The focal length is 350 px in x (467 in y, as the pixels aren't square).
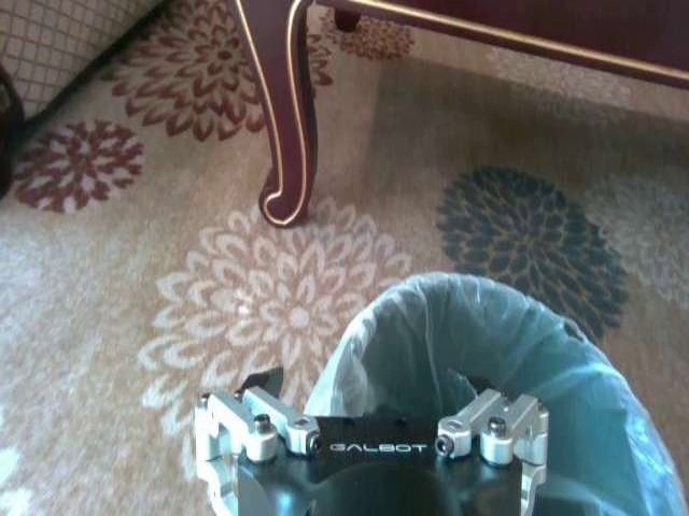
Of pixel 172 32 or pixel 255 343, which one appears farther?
pixel 172 32

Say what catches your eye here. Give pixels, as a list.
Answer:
- whitish liner (506, 356)

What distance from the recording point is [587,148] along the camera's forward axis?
0.950m

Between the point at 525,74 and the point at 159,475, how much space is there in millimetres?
1303

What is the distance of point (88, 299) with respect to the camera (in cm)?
57.8

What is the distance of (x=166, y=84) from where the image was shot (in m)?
0.913

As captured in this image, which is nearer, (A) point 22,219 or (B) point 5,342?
(B) point 5,342

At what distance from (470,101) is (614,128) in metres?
0.431

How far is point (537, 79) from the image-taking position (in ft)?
3.836

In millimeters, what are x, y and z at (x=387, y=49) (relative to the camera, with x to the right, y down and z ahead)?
(126, -512, 1136)

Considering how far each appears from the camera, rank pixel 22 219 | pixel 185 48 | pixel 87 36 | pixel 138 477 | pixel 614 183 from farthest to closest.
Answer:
pixel 185 48
pixel 614 183
pixel 87 36
pixel 22 219
pixel 138 477

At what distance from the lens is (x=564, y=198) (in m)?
0.830

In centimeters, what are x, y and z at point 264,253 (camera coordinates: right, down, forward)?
(-16.1, -0.9, 66.6)

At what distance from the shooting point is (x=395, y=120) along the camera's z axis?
92.7cm

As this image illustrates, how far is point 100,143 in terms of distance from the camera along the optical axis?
772 mm

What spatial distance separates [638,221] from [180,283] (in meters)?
1.001

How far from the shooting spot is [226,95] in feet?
3.011

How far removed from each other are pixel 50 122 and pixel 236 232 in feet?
1.680
